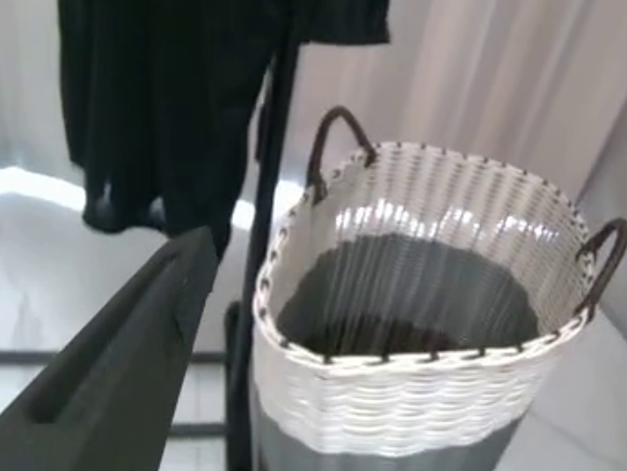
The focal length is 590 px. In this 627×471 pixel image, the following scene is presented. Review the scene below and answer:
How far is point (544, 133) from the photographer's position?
1.310 m

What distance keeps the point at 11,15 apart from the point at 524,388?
3.537 ft

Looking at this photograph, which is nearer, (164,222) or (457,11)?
(164,222)

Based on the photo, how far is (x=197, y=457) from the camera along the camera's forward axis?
82.8 centimetres

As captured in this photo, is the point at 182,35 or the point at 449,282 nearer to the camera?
the point at 182,35

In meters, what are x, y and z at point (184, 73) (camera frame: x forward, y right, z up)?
(0.564, -0.116, 0.148)

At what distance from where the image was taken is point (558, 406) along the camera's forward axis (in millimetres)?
1052

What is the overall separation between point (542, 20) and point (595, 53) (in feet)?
0.472

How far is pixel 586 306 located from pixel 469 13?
2.677 ft

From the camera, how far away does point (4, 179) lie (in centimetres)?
123.2

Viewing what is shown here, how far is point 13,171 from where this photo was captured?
1.257 metres

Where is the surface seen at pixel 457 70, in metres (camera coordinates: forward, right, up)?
(1.227, 0.306, 0.350)

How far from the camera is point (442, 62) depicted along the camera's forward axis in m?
1.221

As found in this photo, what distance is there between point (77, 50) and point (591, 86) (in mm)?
1049

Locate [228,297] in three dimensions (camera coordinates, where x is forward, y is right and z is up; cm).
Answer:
(111.5, -15.4, -11.6)

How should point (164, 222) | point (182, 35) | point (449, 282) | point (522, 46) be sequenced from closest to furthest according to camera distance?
1. point (182, 35)
2. point (164, 222)
3. point (449, 282)
4. point (522, 46)

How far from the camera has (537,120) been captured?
1.292 meters

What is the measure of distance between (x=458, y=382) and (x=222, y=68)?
1.134 feet

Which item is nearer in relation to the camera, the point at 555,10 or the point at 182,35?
the point at 182,35

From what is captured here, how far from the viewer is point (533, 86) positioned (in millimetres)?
1242

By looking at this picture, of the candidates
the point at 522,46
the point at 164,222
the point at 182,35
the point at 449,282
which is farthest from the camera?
the point at 522,46

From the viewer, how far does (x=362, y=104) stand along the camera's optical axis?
129.4cm

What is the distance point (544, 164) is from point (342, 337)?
2.471 ft
